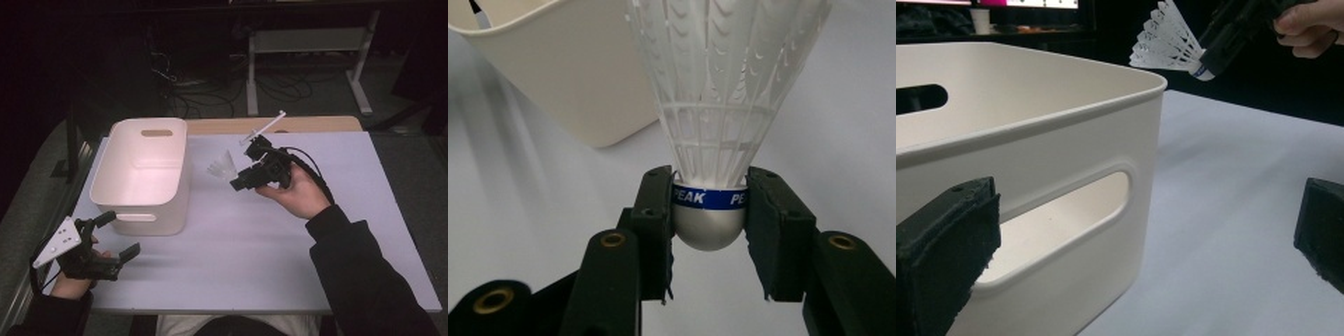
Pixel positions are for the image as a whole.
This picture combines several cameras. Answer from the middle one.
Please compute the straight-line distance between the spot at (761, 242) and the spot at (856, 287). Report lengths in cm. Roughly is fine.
3 cm

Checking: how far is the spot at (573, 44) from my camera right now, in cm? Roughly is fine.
17 cm

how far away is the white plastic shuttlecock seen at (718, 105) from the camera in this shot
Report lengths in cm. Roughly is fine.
7 cm

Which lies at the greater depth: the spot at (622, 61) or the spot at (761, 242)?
the spot at (622, 61)

